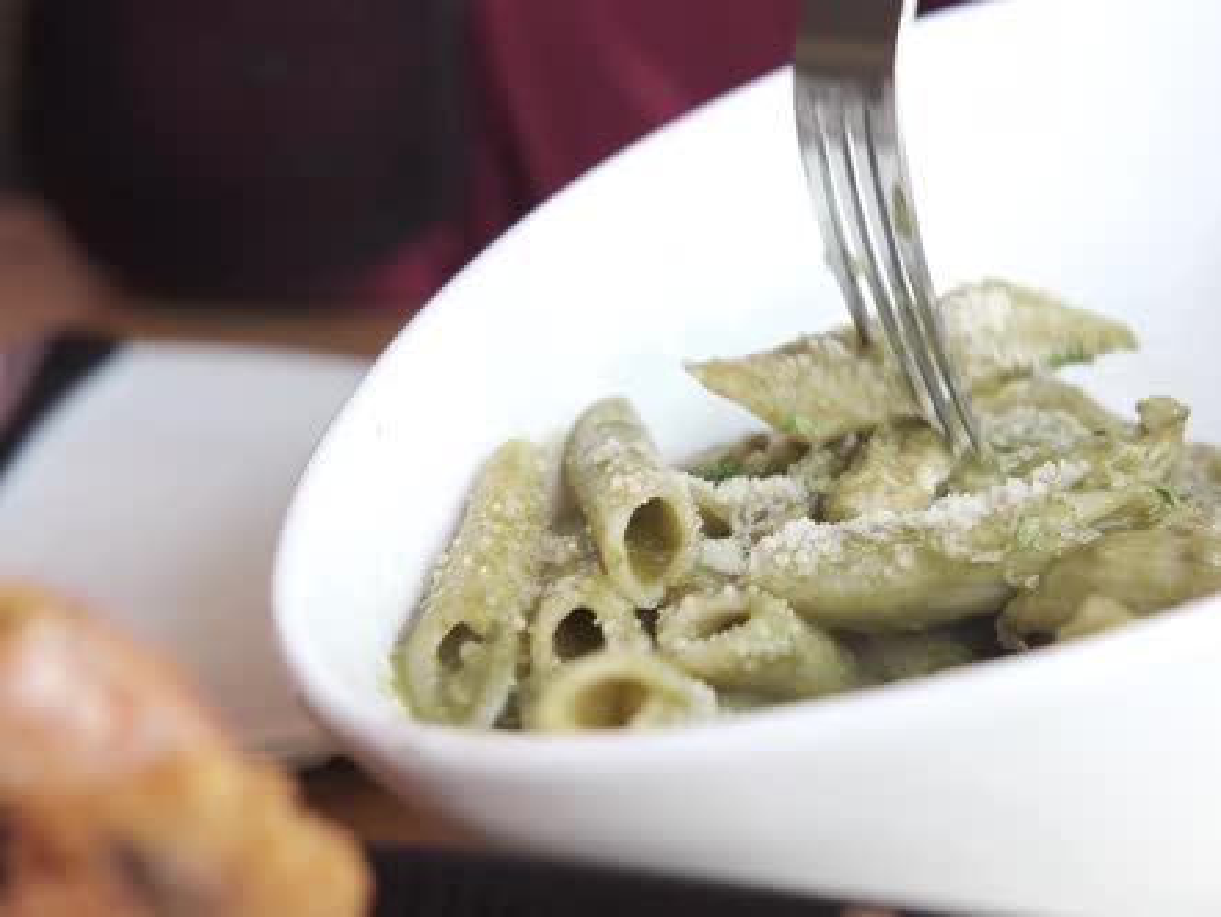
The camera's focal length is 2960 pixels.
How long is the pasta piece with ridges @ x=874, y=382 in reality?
2.0 inches

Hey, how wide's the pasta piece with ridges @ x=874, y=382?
0.5 inches

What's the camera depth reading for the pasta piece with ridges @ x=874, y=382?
14.2 inches

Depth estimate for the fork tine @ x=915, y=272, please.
13.9 inches

